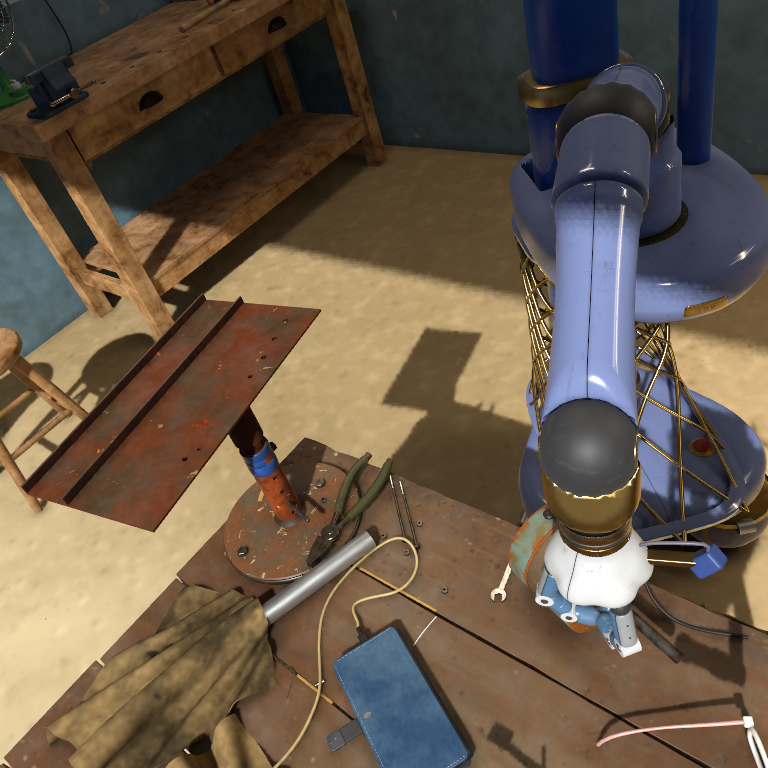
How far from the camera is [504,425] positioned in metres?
1.958

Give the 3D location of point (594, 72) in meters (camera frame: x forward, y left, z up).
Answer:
(1.105, -0.327, 0.484)

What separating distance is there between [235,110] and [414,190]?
990 millimetres

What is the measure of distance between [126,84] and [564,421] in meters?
2.222

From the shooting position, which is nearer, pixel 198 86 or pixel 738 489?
pixel 738 489

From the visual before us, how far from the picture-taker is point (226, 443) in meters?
2.196

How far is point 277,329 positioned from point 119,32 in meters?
2.448

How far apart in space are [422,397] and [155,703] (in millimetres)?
1411

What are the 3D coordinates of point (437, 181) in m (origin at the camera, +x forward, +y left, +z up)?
(3.110, -0.234, 0.885)

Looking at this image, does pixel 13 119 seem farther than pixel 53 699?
Yes

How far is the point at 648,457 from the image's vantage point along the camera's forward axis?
4.720 ft

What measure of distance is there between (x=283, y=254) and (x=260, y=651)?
231.2 cm

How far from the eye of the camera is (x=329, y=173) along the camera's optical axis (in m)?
3.455

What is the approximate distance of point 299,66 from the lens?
11.605 ft

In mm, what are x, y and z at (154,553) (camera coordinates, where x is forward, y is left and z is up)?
(1939, 625, -462)

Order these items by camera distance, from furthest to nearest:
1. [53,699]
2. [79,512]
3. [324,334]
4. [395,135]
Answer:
[395,135]
[324,334]
[79,512]
[53,699]

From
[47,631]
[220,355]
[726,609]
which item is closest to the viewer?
[220,355]

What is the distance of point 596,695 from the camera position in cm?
72.4

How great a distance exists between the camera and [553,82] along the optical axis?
3.648 ft

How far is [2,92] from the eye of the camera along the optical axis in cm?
237.3

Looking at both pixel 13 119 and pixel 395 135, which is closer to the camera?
pixel 13 119

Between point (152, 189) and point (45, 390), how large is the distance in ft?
4.357

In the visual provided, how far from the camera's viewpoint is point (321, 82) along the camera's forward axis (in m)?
3.519
